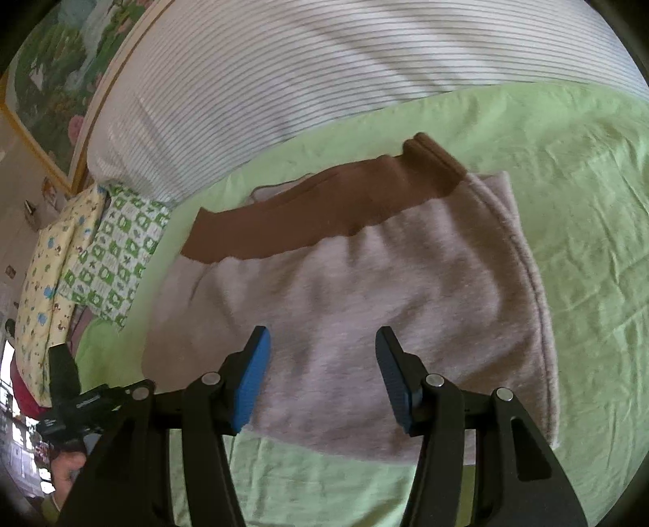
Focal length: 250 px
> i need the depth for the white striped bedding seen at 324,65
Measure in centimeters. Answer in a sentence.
The image puts the white striped bedding seen at 324,65 at a depth of 25.1 cm.
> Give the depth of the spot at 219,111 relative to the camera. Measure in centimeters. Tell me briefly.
The scene depth at the spot at 219,111 is 31.2 cm.
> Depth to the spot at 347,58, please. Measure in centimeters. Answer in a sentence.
The distance from the camera to the spot at 347,58 is 23.8 cm.
